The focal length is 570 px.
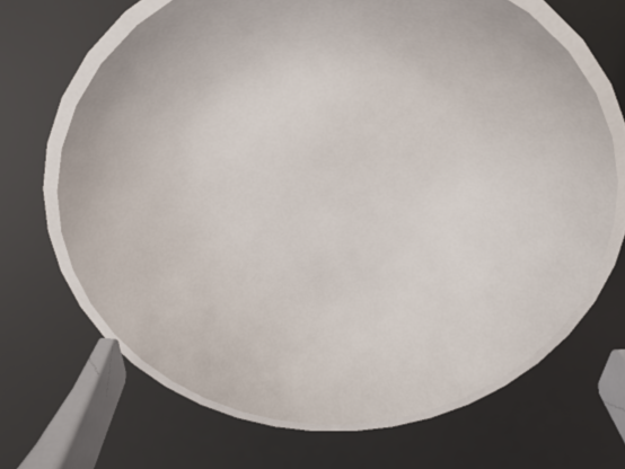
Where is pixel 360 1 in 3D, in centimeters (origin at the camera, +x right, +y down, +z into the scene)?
(1.0, -4.9, 11.9)

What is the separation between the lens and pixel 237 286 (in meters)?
0.173

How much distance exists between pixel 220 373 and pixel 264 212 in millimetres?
50

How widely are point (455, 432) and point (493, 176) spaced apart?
11.4 cm

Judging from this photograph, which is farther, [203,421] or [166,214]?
[203,421]

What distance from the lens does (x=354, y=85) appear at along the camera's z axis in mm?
141

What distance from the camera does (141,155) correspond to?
14.2 centimetres

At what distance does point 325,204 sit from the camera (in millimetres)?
160

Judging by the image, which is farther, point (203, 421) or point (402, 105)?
point (203, 421)

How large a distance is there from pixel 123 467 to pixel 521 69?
21.2 centimetres

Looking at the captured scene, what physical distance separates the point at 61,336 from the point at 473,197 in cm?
14.3

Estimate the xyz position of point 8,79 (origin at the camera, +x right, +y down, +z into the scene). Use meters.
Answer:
(-0.078, -0.040, 0.145)

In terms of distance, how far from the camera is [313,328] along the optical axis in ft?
0.585

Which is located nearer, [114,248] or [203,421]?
[114,248]

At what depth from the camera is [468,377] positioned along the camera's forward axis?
16.4 cm

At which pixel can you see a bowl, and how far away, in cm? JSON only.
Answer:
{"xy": [337, 184], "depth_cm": 15.6}

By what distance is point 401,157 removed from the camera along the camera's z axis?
152 mm

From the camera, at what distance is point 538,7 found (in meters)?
0.105
